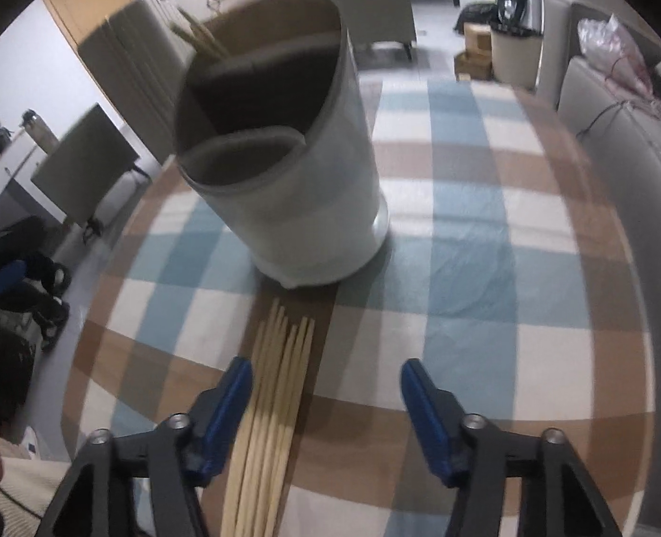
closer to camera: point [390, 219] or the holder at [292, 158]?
the holder at [292, 158]

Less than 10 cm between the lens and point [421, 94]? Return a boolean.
false

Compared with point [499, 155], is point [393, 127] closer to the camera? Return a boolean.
false

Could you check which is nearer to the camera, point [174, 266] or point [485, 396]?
point [485, 396]

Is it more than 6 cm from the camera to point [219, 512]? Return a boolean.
true

